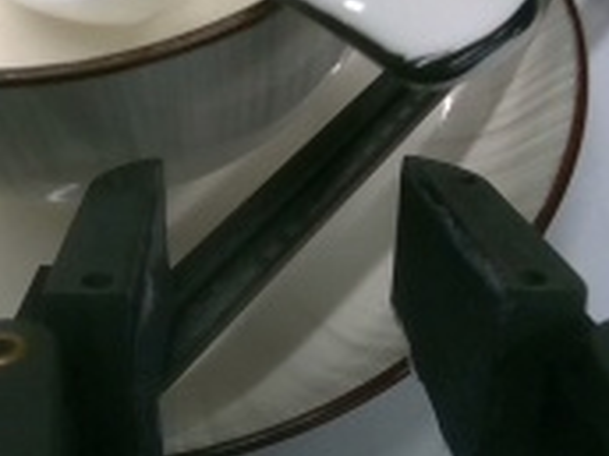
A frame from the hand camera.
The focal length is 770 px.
the surface at column 214, row 238 distance from lens (mm): 100
deeper of the surface at column 465, row 210 and the chopsticks at pixel column 377, row 111: chopsticks at pixel column 377, row 111
viewer distance to the surface at column 571, row 44 (mm): 150
line length the surface at column 19, row 26 to the chopsticks at pixel column 377, row 111 (mm): 81
the surface at column 12, row 249 depth value (mm): 149
the surface at column 571, row 305 observed depth (mm): 76
